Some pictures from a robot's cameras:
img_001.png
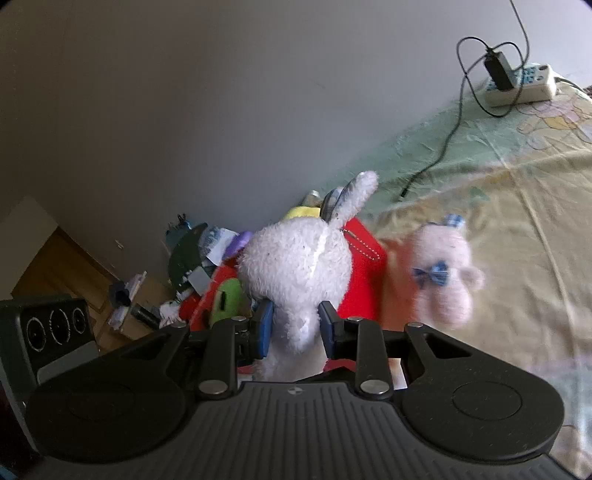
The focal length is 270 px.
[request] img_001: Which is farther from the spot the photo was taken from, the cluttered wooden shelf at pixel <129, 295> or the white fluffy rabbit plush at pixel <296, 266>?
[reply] cluttered wooden shelf
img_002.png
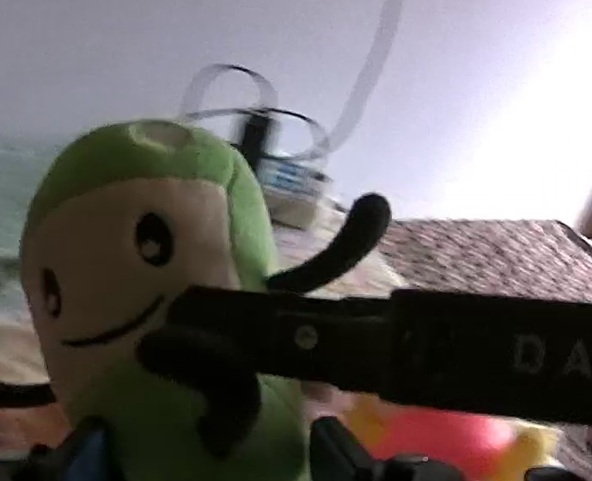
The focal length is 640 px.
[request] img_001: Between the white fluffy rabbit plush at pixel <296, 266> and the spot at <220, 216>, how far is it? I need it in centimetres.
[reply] 100.5
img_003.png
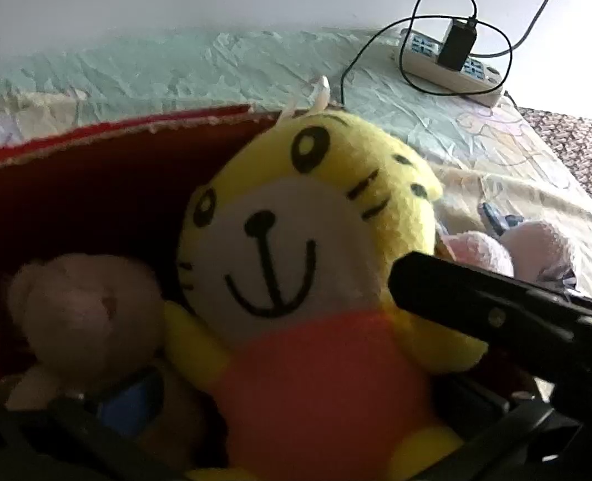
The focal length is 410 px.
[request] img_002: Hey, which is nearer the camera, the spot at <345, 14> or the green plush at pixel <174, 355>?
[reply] green plush at pixel <174, 355>
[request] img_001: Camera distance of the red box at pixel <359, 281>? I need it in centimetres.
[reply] 32.6
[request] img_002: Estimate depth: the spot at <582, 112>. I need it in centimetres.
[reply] 117.4
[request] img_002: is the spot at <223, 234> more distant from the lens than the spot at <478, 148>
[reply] no
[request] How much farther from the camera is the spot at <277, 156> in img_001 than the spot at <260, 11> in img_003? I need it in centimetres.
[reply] 28.1
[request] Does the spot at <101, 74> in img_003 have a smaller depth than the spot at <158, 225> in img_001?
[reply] yes
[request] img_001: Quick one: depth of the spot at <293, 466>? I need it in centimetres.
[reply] 3.4
